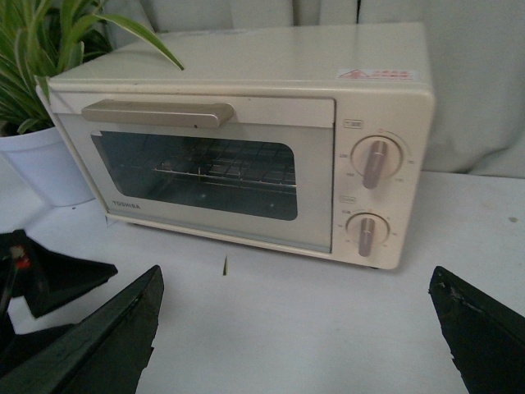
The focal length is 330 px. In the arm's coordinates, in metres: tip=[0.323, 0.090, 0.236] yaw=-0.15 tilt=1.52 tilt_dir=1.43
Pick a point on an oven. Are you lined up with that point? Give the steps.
Oven: at (247, 139)
Where the gripper would land if lowered vertically: below the image
Gap right in the image ≈ -0.026 m
Gap up in the image ≈ 0.195 m
Image right, in the arm's axes = (cos(yaw), sin(yaw)) = (cos(-0.15), sin(-0.15)) = (0.989, -0.149)
Image up, in the arm's axes = (-sin(yaw), cos(yaw)) = (0.149, 0.989)
Move = gap right × image right + gap up × image up = -0.026 × (0.989, -0.149) + 0.195 × (0.149, 0.989) = (0.003, 0.197) m
New position = tip + move = (0.323, 0.090) + (0.003, 0.197) = (0.326, 0.287) m
Length of the move = √(0.003² + 0.197²) = 0.197 m
Lined up (within 0.02 m)? 0.197 ≥ 0.02, so no
